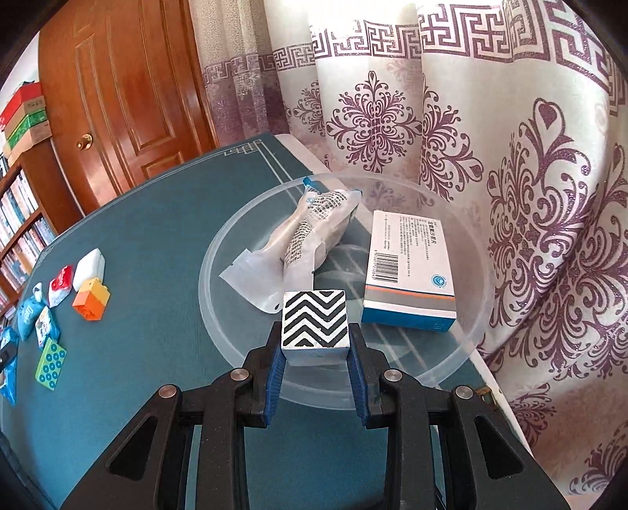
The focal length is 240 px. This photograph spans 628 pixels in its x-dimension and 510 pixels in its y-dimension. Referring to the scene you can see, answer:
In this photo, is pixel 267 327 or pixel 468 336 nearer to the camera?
pixel 468 336

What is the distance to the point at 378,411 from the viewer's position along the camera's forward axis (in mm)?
64

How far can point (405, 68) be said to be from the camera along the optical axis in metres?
0.204

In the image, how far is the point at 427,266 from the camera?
15.7 cm

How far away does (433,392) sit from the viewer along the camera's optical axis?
6.8 cm

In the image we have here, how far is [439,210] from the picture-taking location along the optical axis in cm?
19.7

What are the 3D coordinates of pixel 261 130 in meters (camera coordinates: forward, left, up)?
(0.490, 0.125, 0.316)

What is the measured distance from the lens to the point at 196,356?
160mm

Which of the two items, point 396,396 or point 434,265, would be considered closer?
point 396,396

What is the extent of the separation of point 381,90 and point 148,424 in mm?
347

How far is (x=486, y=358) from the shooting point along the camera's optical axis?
149 mm

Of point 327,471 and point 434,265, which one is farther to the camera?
point 434,265

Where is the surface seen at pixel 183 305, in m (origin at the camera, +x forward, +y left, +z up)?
(0.194, 0.119, -0.036)

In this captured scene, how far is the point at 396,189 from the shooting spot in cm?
22.9

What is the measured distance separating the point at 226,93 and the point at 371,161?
1.363 feet

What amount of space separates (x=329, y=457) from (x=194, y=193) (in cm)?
38.2

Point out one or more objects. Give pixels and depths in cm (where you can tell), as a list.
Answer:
- clear bowl (220, 330)
- blue-and-white box (408, 271): 15.8 cm
- zigzag cube (315, 325): 10.4 cm

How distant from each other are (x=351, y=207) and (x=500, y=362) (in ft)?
0.571
